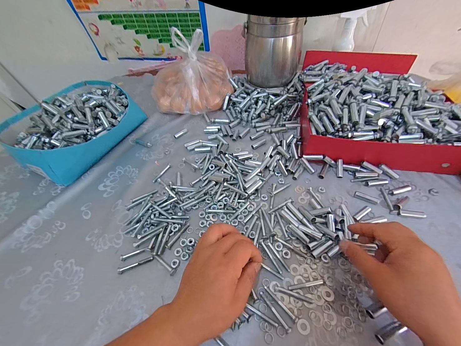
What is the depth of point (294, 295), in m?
0.279
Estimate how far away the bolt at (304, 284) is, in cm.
28.7
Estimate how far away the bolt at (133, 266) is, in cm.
32.2
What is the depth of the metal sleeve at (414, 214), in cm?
34.2
